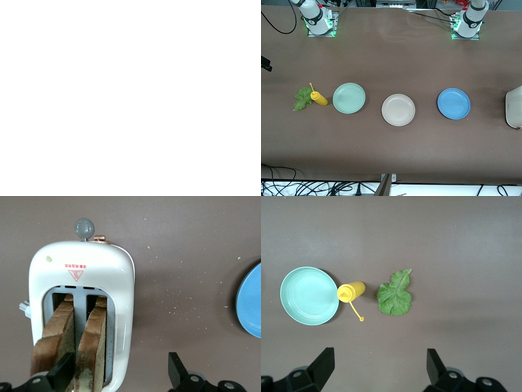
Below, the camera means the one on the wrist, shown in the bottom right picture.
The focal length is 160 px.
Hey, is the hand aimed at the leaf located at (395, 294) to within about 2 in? Yes
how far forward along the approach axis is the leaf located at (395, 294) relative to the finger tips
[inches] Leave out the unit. 14.6
